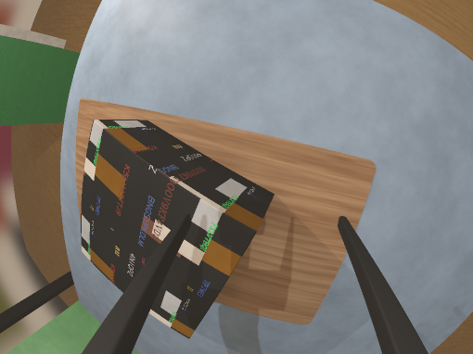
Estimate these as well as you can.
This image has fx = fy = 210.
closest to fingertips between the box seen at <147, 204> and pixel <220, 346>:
The box.
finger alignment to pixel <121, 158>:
Left: 11.8 cm; up: 0.9 cm.
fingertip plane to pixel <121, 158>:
5.6 cm.
